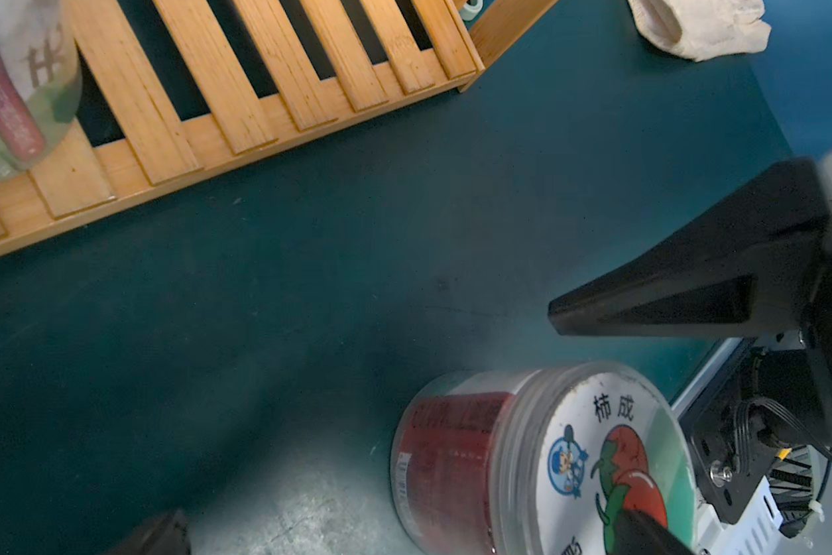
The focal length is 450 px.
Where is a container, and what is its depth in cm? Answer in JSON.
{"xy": [524, 455], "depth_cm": 13.6}
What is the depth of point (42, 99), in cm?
12.3
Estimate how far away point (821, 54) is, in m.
0.452
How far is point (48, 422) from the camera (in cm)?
14.6
